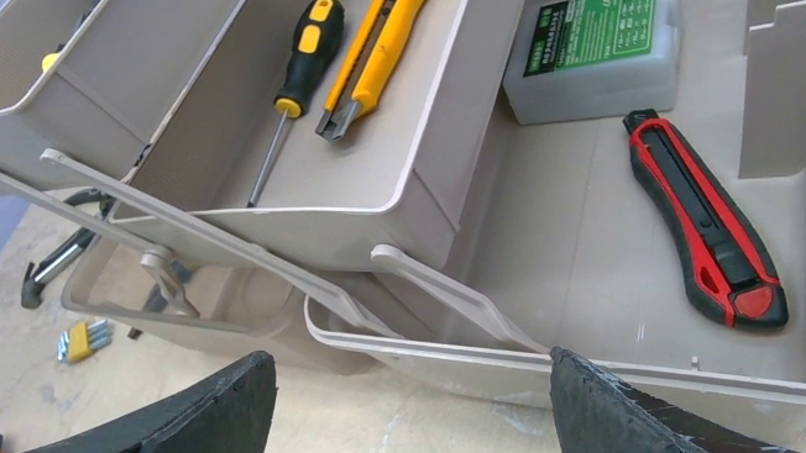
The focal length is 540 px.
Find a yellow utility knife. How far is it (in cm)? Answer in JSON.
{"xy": [375, 51], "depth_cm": 27.4}
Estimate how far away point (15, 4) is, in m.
0.318
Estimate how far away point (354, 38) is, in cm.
31.0
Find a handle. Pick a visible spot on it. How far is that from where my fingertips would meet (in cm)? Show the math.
Where the fingertips would meet: pixel (409, 366), depth: about 14.8 cm
Handle: pixel (320, 24), depth: about 30.6 cm
Ahead = object depth - fingertip depth = 30.6 - 14.8 = 15.8 cm
Right of the fingertips: about -5.3 cm
Down from the fingertips: about -16.8 cm
Distance = sqrt(ahead^2 + right^2 + down^2) = sqrt(15.8^2 + (-5.3)^2 + (-16.8)^2) = 23.7 cm
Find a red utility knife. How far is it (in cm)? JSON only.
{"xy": [736, 294], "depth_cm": 25.2}
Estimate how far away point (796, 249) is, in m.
0.265
